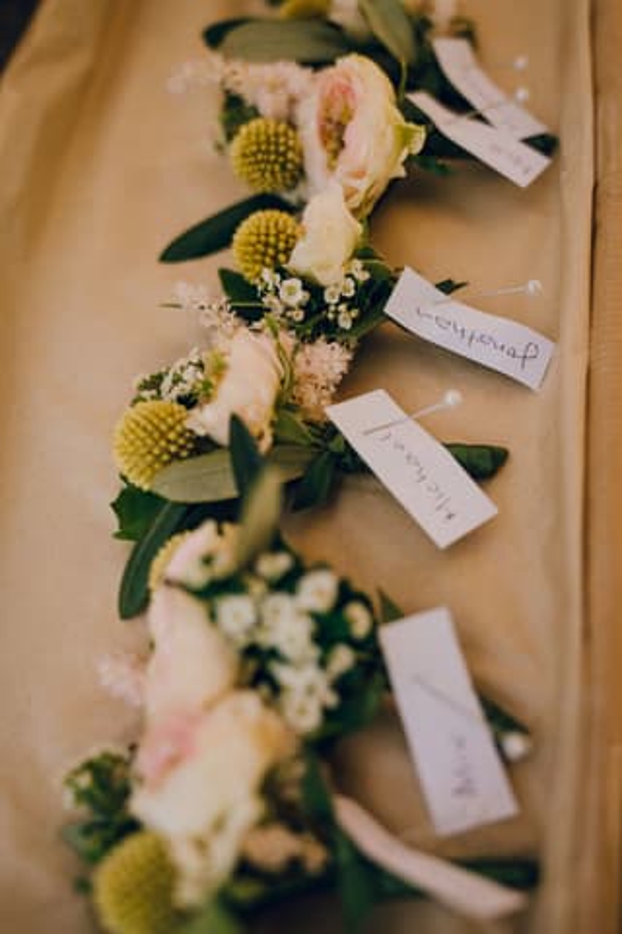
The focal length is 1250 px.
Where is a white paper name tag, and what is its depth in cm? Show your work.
Location: (446, 724)
Edge pixels: (411, 617), (477, 826)
Span in the image = sqrt((477 - 411)^2 + (826 - 617)^2) = 219 px
Actual span ≈ 5.6 cm
Distance = focal length * actual span / span in the image = 1250 * 5.6 / 219 = 32.0 cm
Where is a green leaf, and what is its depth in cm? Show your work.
Location: (220, 473)
Edge pixels: (154, 487), (313, 456)
Span in the image = sqrt((313 - 154)^2 + (487 - 456)^2) = 162 px
Actual span ≈ 4.5 cm
Distance = focal length * actual span / span in the image = 1250 * 4.5 / 162 = 34.7 cm
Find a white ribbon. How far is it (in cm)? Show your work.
Location: (426, 868)
Edge pixels: (335, 812), (512, 913)
Span in the image = sqrt((512 - 335)^2 + (913 - 812)^2) = 204 px
Actual span ≈ 4.8 cm
Distance = focal length * actual span / span in the image = 1250 * 4.8 / 204 = 29.4 cm
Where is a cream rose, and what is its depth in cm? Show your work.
Location: (208, 785)
Edge pixels: (179, 901), (241, 691)
Span in the image = sqrt((241 - 179)^2 + (901 - 691)^2) = 219 px
Actual span ≈ 5.0 cm
Distance = focal length * actual span / span in the image = 1250 * 5.0 / 219 = 28.5 cm
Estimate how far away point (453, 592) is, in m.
0.353
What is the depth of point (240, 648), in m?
0.306
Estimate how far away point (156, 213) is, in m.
0.478
